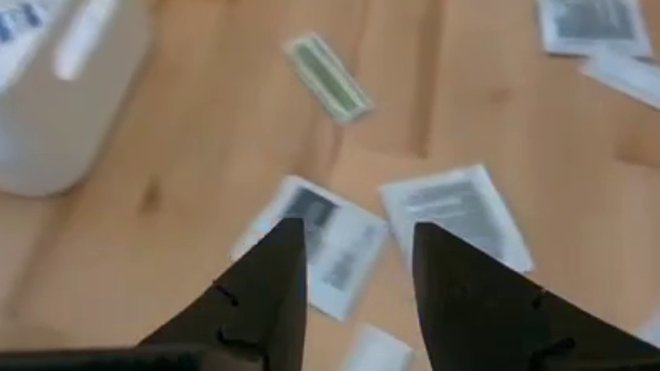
The small white packet near [645, 80]: still ahead of the fingertips after they advance 30 cm in the direction they face?
A: No
B: Yes
=> A
What is the lateral distance, with direction, from the gripper tips to the small white packet near [645, 80]?
A: 16.0 cm to the right
B: 16.0 cm to the left
=> A
